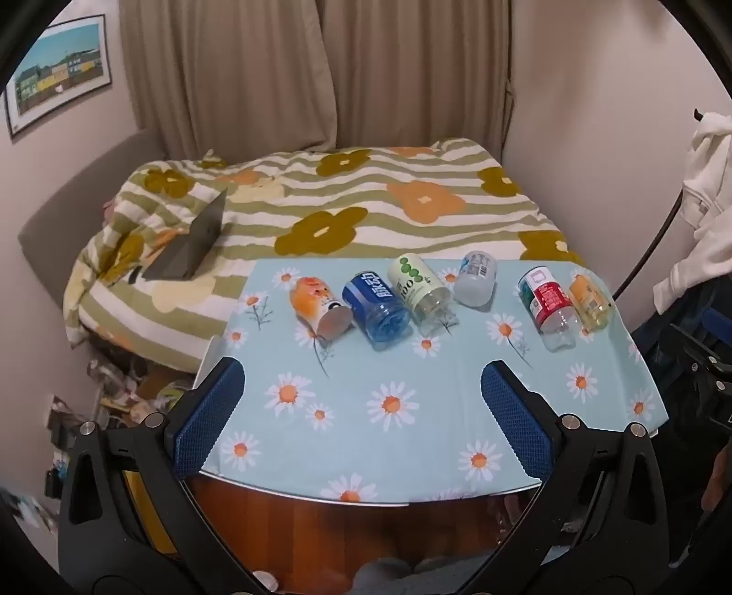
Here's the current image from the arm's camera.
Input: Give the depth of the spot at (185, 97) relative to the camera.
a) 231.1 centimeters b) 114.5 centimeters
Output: b
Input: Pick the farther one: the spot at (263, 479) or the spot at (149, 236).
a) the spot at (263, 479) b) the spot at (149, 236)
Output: b
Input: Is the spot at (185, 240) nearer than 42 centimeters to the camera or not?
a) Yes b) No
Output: b
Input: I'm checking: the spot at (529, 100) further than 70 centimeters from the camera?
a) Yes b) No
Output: a
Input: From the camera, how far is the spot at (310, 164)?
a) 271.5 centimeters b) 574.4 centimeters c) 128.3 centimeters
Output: c
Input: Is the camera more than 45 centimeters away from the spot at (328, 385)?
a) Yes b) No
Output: b
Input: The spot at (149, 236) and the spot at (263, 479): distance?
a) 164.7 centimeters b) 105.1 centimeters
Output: b
